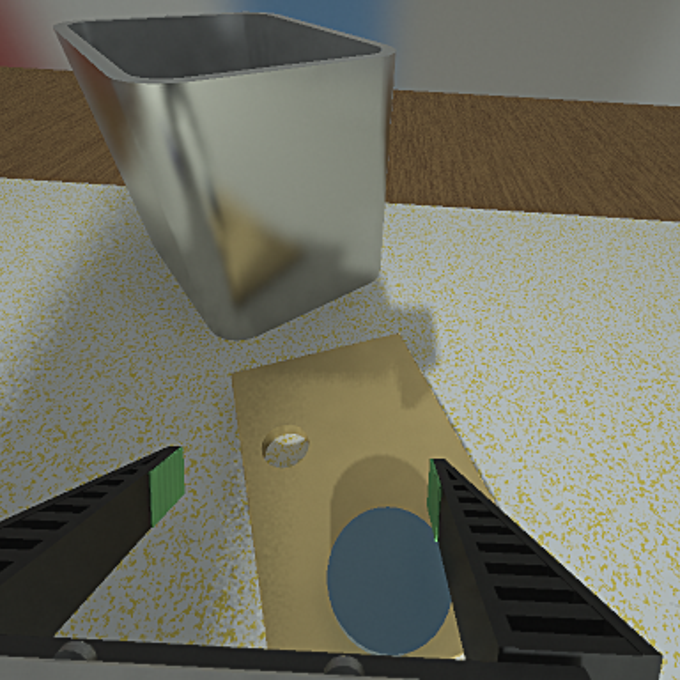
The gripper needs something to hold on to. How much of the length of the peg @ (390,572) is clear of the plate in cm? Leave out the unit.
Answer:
1.5
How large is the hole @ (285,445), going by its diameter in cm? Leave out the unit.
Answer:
2.0
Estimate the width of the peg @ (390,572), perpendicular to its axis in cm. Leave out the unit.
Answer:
3.9
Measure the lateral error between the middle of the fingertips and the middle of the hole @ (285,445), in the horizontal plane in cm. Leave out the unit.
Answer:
3.1
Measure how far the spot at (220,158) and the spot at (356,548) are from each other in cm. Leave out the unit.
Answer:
14.7
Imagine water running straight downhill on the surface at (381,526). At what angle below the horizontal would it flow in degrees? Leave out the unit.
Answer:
0
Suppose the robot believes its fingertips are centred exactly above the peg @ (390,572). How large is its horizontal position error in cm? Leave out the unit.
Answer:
3.4
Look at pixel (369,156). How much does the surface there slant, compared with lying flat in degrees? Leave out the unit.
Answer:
90
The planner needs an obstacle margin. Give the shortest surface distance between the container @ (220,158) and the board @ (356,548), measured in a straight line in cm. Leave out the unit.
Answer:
2.8
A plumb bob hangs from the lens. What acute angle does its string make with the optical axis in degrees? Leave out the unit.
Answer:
42
